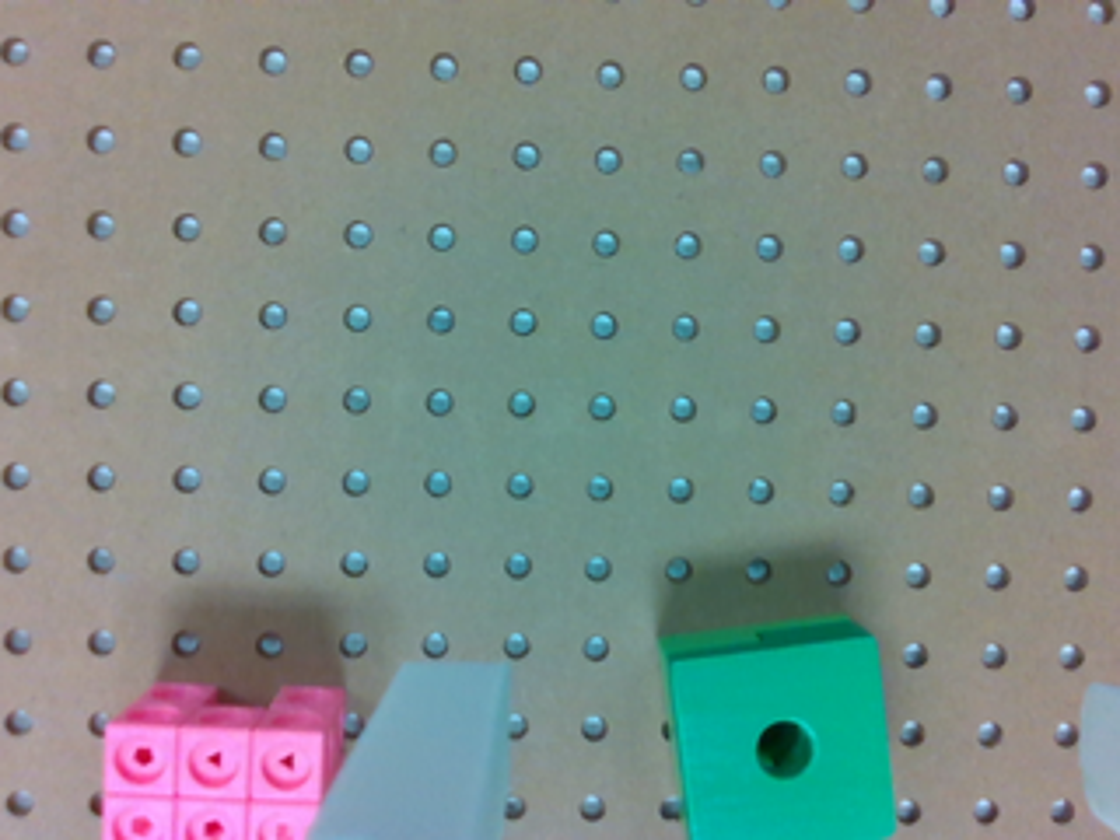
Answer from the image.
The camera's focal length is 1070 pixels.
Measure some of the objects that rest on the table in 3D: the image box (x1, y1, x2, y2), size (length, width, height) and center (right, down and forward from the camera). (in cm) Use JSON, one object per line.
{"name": "pink cube block", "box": [102, 682, 217, 798], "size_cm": [2.3, 2.2, 3.8], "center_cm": [-11.4, 9.1, 31.6]}
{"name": "pink cube block", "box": [270, 686, 346, 756], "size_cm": [2.4, 1.1, 2.0], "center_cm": [-7.3, 8.6, 32.6]}

